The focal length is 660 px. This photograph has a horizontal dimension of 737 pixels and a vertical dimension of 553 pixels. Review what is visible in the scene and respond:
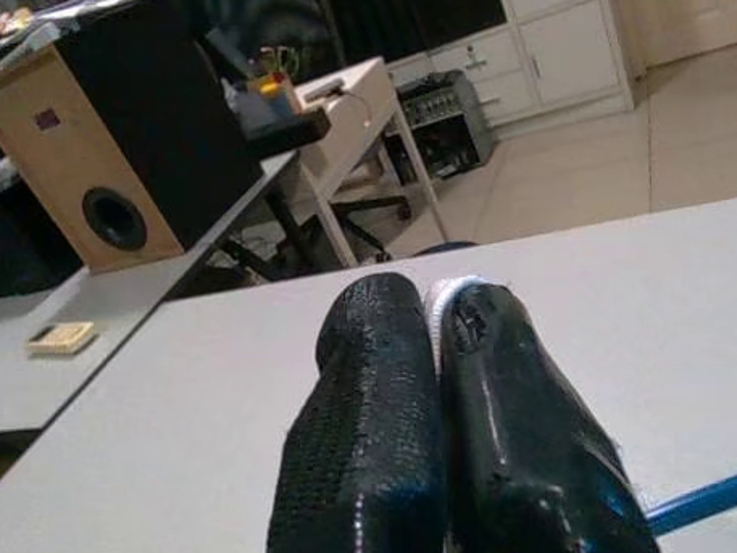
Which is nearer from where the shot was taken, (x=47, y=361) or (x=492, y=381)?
(x=492, y=381)

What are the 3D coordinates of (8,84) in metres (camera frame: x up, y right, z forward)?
(0.267, -0.501, 0.901)

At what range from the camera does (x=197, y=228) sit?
1.000 metres

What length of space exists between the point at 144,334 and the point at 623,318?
0.570 meters

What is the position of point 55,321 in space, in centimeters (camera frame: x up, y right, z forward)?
(-6.6, -45.9, 96.3)

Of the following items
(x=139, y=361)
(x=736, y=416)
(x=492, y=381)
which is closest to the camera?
(x=492, y=381)

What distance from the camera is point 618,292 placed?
512mm

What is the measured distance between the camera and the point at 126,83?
914 millimetres

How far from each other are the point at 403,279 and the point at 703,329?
0.415 meters

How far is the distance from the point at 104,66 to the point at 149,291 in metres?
0.313

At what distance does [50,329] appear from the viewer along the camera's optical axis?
2.934ft

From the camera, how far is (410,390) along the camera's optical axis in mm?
70

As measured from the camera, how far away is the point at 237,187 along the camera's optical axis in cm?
109.4

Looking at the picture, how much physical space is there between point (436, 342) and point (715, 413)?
36.4 centimetres

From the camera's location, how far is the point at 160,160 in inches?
37.45

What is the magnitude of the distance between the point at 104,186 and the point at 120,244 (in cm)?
10.3

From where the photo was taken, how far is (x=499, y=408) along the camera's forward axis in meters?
0.066

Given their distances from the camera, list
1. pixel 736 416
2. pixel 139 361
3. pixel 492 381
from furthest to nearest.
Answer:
1. pixel 139 361
2. pixel 736 416
3. pixel 492 381

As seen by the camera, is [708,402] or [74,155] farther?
[74,155]

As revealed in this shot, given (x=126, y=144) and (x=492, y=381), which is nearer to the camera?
(x=492, y=381)

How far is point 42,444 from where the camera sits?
697 mm

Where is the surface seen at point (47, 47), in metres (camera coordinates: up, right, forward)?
(0.296, -0.415, 0.836)
